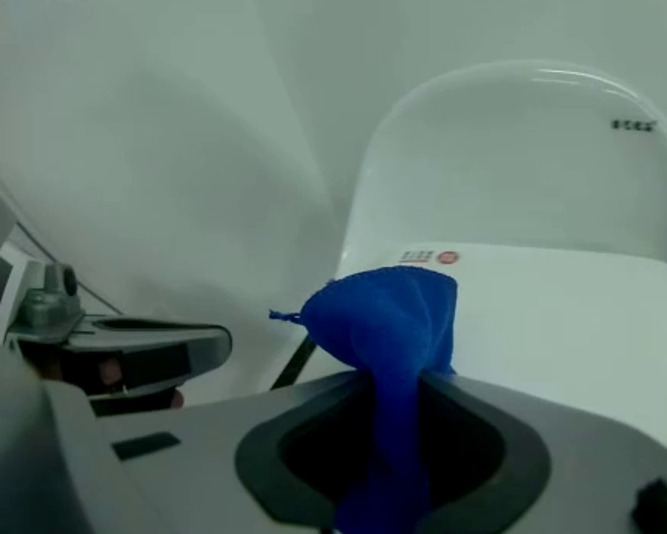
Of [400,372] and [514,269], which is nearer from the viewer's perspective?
[400,372]

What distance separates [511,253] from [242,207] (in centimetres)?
56.1

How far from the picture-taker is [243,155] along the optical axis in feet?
1.767

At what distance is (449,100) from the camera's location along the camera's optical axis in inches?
7.28

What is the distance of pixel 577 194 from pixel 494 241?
0.334ft

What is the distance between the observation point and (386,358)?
0.326 feet

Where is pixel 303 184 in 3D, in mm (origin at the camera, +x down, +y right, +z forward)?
(-244, -95, 689)

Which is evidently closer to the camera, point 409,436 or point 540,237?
point 409,436

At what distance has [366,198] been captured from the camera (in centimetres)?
25.9

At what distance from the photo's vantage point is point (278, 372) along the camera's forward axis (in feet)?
2.259

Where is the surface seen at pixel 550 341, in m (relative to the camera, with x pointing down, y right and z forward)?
(0.055, 0.147, 0.113)

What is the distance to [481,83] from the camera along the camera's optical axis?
0.525 ft

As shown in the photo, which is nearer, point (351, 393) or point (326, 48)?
point (351, 393)

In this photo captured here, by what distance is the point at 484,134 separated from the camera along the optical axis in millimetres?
179

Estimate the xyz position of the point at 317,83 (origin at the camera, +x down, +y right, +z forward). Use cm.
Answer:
(-47.1, -6.5, 51.9)

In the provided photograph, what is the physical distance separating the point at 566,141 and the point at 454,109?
0.120 metres

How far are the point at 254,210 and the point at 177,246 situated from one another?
0.657 feet

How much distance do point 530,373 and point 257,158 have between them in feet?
2.156

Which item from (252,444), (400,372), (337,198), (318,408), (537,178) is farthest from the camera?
(337,198)

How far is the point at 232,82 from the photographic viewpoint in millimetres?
470

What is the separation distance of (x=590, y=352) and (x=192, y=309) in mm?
626

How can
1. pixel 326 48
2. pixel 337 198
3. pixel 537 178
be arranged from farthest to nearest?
pixel 337 198
pixel 326 48
pixel 537 178

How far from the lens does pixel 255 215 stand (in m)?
0.589
